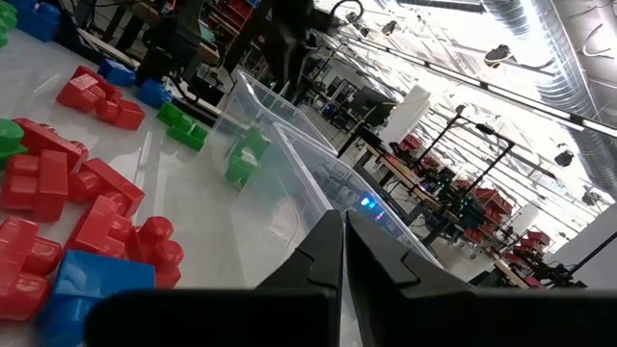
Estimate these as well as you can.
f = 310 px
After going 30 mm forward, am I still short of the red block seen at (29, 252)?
yes

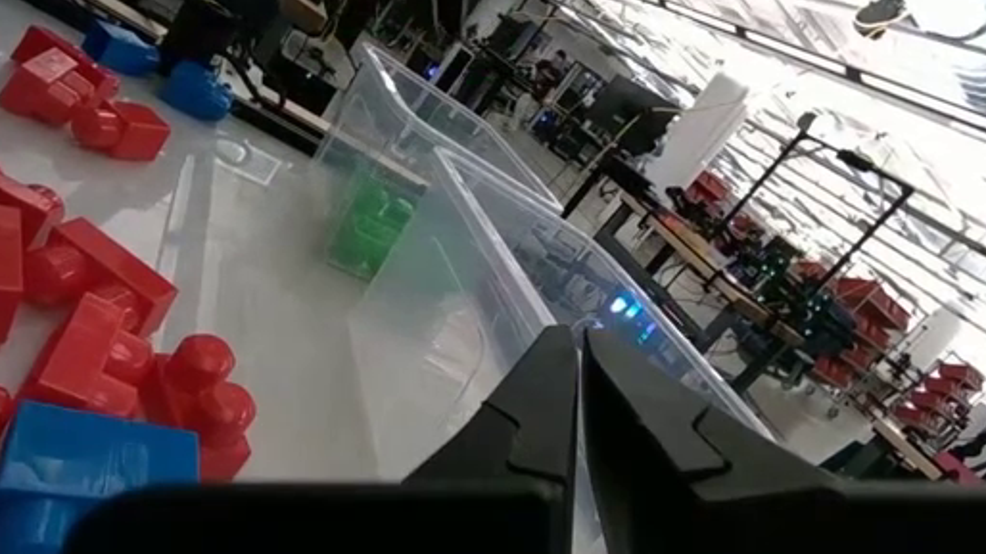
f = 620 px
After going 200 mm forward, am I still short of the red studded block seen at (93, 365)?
no

